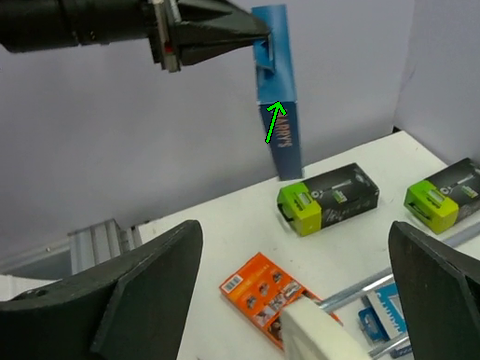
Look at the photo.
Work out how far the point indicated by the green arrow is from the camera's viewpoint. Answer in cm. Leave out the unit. 31.0
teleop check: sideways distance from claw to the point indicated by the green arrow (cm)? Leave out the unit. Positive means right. -1.2
